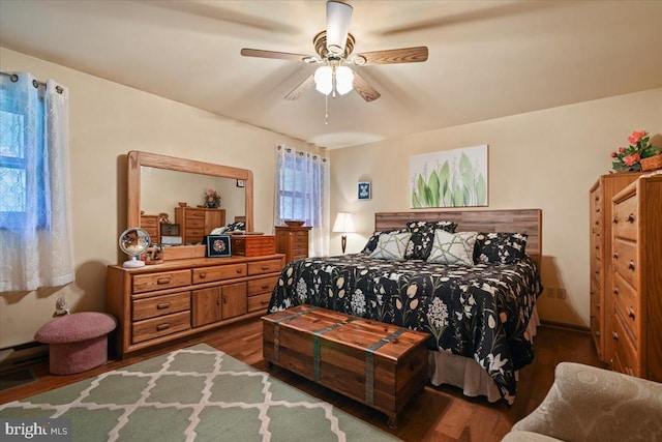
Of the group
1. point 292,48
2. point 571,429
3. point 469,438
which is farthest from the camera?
point 292,48

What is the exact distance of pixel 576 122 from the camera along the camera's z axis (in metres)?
3.20

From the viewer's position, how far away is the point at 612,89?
2873 mm

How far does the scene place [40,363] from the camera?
7.92 ft

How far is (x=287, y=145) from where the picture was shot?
179 inches

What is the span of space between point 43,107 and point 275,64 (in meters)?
1.88

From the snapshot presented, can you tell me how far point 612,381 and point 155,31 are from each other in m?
2.98

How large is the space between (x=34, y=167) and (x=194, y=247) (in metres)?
1.46

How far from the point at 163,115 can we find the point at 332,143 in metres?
2.47

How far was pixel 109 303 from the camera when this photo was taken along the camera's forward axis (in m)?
2.71

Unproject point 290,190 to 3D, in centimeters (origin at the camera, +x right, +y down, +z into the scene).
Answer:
(-61, -45, 454)

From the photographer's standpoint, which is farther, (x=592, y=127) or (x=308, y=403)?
(x=592, y=127)

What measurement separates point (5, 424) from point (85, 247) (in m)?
1.42

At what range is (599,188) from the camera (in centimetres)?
240

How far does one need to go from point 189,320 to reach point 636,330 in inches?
122

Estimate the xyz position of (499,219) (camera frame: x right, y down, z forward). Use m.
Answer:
(2.01, -0.01, 3.60)

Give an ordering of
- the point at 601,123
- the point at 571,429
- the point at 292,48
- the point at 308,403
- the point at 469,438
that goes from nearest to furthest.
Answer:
the point at 571,429 < the point at 469,438 < the point at 308,403 < the point at 292,48 < the point at 601,123

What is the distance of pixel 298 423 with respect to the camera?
5.54 ft

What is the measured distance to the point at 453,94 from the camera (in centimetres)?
299

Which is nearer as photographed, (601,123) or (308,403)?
(308,403)

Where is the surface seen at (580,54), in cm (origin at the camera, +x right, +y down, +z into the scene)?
(188, -126, 228)

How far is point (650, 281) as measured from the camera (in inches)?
45.4
